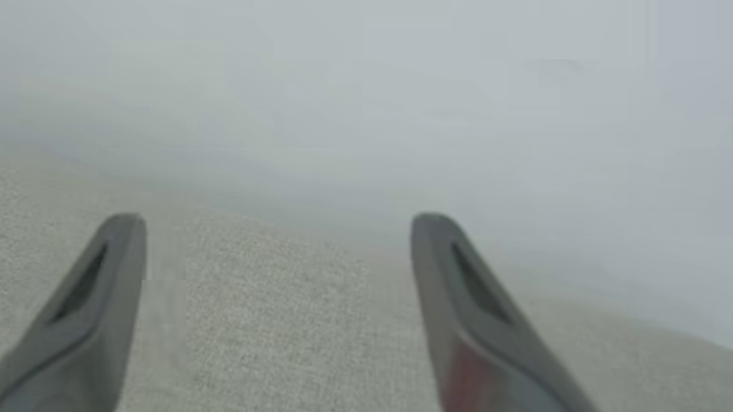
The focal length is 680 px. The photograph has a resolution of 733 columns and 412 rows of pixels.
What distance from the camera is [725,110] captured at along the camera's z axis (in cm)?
46.2

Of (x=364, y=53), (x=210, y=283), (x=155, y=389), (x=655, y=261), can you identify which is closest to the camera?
(x=155, y=389)

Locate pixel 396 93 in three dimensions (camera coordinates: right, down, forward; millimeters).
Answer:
(20, -81, 483)

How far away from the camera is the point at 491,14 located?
17.47 inches

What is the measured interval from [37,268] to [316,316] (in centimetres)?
13.7

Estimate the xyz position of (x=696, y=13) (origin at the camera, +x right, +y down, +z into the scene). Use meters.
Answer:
(0.198, -0.117, 0.429)

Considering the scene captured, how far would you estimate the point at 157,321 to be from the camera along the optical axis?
0.30 meters

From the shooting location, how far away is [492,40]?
45.3 centimetres

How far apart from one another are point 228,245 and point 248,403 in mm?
105

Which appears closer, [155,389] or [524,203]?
[155,389]

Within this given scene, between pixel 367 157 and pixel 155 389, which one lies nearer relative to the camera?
pixel 155 389

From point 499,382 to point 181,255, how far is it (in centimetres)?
28.4

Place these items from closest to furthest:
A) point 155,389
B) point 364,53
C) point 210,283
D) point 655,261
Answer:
point 155,389 → point 210,283 → point 364,53 → point 655,261

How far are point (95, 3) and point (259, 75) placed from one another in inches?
5.24

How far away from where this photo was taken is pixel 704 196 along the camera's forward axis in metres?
0.50

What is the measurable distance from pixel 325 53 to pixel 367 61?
0.097 ft

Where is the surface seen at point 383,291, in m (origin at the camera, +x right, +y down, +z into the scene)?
(0.008, 0.044, 0.356)

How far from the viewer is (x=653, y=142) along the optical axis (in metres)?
0.48

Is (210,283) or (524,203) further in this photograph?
(524,203)

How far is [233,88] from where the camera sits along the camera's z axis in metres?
0.50

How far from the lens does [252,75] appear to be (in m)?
0.49

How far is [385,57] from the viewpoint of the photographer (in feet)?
1.54

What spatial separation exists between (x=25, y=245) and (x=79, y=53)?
0.23 meters
